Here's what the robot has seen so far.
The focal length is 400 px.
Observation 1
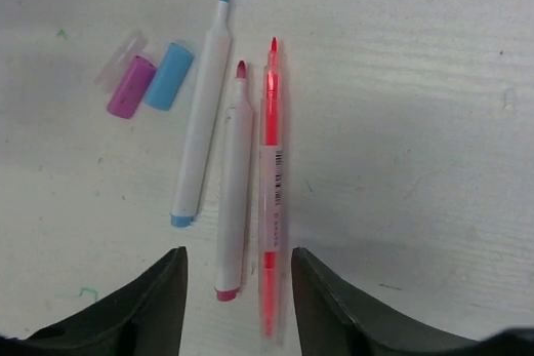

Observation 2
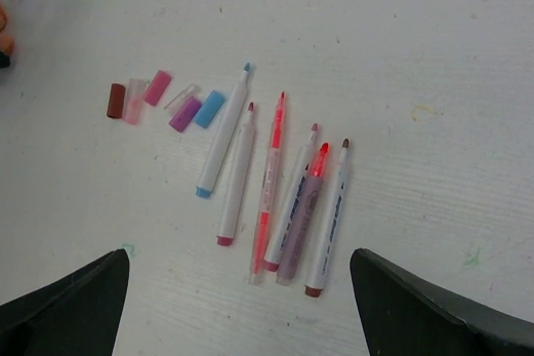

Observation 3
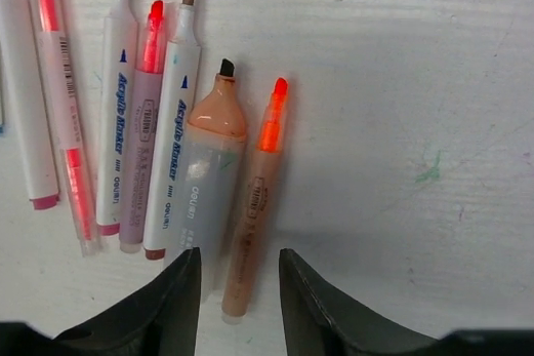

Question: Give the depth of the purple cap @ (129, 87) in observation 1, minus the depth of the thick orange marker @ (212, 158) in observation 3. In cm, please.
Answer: 4

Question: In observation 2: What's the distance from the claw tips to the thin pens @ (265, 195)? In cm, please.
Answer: 15

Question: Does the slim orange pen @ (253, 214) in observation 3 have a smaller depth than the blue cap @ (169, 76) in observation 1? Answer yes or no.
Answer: yes

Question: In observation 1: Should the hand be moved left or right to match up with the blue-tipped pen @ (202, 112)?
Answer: left

